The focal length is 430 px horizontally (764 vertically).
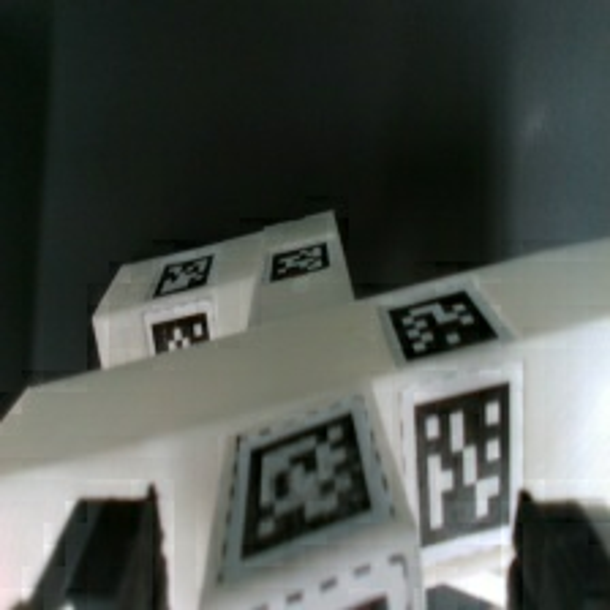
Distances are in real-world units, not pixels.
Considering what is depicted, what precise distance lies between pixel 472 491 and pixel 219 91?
128mm

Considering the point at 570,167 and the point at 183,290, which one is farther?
the point at 570,167

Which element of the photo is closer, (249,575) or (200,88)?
(249,575)

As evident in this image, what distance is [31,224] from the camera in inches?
7.02

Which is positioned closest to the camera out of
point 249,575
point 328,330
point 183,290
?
point 249,575

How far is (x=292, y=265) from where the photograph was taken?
14.8 centimetres

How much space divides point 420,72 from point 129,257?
0.421ft

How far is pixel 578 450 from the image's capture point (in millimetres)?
91

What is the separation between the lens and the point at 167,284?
0.535 ft

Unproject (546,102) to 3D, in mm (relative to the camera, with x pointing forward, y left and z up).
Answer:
(178, -98, 46)

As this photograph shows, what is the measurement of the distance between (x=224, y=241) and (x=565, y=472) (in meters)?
0.13

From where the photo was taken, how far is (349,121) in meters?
0.18

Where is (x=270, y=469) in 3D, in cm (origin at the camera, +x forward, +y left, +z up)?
(7.5, 0.7, -1.7)

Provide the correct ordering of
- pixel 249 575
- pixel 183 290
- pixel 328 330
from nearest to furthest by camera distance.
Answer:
1. pixel 249 575
2. pixel 328 330
3. pixel 183 290

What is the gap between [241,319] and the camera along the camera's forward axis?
15.6 centimetres

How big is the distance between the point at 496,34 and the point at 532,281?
93 mm

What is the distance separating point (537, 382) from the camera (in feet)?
0.29

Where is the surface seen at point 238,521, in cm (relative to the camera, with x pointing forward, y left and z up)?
(6.9, 1.1, -2.0)

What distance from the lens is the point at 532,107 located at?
0.584ft

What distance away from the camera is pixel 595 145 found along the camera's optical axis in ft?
0.60

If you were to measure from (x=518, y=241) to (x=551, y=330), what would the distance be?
0.11 m

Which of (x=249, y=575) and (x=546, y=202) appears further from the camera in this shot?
(x=546, y=202)

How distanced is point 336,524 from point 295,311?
0.06 m
